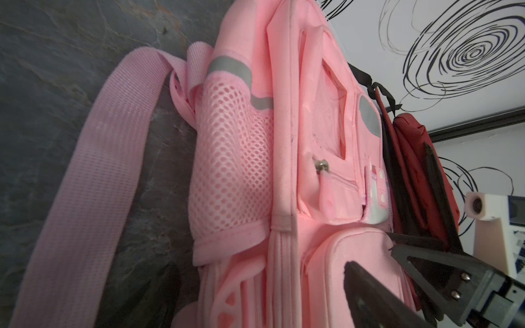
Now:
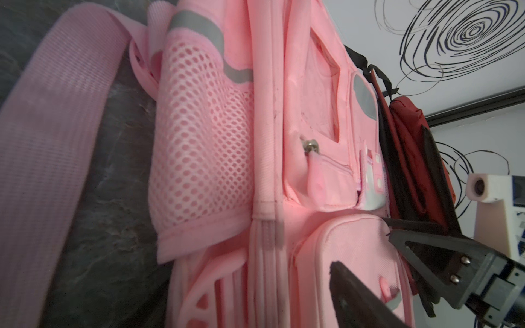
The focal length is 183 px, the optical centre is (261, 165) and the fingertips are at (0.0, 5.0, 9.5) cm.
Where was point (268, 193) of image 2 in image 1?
[285, 208]
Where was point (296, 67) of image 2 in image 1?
[309, 95]
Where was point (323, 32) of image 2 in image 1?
[333, 61]
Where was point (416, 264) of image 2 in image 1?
[418, 279]
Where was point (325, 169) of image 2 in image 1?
[334, 186]
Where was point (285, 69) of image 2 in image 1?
[300, 97]
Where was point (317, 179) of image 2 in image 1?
[327, 196]
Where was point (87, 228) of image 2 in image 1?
[132, 233]
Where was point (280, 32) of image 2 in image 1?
[296, 66]
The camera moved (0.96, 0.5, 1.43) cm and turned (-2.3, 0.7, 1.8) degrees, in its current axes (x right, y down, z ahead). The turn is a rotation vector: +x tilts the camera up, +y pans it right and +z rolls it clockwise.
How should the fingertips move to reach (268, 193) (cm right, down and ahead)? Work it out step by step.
In image 1: (285, 208)
Lens distortion: small
Without the rotation = (285, 208) rotated by (2.3, -0.7, -1.8) degrees = (284, 200)
Disparity in x = 284 - 268 = 16 px
Pixels from centre = 284 - 261 = 23 px
Depth = (focal length · move right - pixels from centre · move ahead) / disparity = (183 · 0.96 - 23 · 1.43) / 16 = (175.68 - 32.89) / 16 = 142.79 / 16 = 8.9 cm
Right of the camera = (x - centre x) · depth / focal length = (268 - 261) · 8.9 / 183 = 0.3 cm
Down from the camera = (y - centre y) · depth / focal length = (193 - 165) · 8.9 / 183 = 1.4 cm
From the fingertips = (right, down, depth) - fingertips = (0.3, 1.4, 8.9) - (0.0, 5.0, 9.5) = (0.3, -3.6, -0.6) cm
Is that point where the fingertips would close? no
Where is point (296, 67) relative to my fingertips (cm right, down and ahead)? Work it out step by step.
In image 1: (309, 95)
Lens distortion: small
Without the rotation = (309, 95) rotated by (2.3, -0.7, -1.8) degrees = (305, 85)
Disparity in y = 85 - 67 = 18 px
Pixels from centre = 85 - 165 = -80 px
Depth = (focal length · move down - pixels from centre · move ahead) / disparity = (183 · 0.5 - (-80) · 1.43) / 18 = (91.5 - (-114.4)) / 18 = 205.9 / 18 = 11.4 cm
Right of the camera ≈ 2.2 cm
Down from the camera ≈ -5.7 cm
From the fingertips = (right, down, depth) - fingertips = (2.2, -5.7, 11.4) - (0.0, 5.0, 9.5) = (2.2, -10.7, 1.9) cm
Is that point where the fingertips would close? no
